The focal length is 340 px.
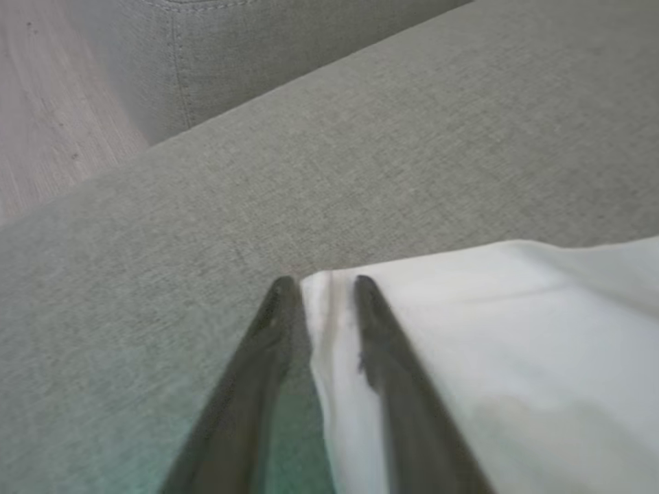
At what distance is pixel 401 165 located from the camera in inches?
4.99

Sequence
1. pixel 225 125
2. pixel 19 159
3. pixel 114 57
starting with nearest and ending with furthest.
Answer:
pixel 225 125 → pixel 114 57 → pixel 19 159

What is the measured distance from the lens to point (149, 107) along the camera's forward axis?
256 millimetres

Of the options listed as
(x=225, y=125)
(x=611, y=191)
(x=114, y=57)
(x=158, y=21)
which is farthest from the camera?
(x=114, y=57)

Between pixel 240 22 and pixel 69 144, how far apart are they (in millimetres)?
500

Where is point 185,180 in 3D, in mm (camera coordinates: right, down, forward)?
(-55, -25, 127)

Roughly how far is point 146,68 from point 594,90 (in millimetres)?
260

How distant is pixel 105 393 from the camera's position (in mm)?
95

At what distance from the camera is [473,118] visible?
0.438 ft

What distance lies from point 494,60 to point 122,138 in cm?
58.6

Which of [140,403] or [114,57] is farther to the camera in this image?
[114,57]

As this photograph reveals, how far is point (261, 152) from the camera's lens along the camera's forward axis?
5.18 inches

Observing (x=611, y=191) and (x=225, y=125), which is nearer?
(x=611, y=191)

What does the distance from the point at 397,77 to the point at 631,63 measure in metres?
0.102

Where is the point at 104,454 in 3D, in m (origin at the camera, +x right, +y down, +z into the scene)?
(-0.063, 0.058, 0.088)

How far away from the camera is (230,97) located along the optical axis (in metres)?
0.239

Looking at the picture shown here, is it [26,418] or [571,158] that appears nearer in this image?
[26,418]

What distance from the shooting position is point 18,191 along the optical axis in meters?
0.510

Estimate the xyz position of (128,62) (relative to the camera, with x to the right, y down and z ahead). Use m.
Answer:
(-0.144, -0.132, 0.238)

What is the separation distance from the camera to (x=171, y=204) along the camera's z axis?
12.2 centimetres

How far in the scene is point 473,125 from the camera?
0.132m

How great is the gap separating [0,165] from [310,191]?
681 millimetres
